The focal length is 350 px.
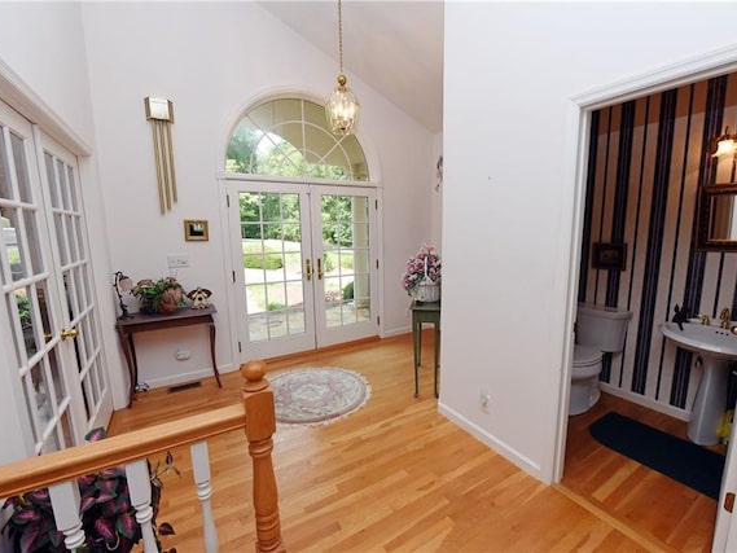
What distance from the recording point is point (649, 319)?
263cm

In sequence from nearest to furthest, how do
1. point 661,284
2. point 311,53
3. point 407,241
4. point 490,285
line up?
point 490,285
point 661,284
point 311,53
point 407,241

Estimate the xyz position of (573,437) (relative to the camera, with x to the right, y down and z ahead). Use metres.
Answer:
(1.39, 1.09, 2.32)

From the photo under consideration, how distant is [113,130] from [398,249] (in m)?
2.95

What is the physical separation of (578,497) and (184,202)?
356 centimetres

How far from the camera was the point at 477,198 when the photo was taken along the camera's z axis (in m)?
2.17

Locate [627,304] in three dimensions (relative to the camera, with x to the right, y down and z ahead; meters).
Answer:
(2.10, 0.23, 2.75)

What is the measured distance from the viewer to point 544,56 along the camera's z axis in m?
1.71

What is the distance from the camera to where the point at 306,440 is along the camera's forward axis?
7.89 feet

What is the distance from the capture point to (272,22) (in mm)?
3405

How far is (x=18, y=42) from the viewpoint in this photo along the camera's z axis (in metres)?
1.48

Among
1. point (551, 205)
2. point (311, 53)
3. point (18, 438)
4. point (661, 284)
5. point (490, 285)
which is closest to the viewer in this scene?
point (18, 438)

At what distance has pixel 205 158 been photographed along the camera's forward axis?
10.6ft

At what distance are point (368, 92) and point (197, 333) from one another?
3.11 meters

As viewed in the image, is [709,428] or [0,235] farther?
[709,428]

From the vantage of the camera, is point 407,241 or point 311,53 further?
point 407,241

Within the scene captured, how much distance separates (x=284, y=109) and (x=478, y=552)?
384 cm

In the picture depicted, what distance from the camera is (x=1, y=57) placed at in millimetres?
1315

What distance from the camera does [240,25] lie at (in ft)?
10.8

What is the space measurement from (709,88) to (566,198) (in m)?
1.60

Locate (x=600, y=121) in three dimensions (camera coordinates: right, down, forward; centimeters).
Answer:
(192, -128, 283)

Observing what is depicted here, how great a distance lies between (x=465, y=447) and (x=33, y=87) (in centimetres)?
293
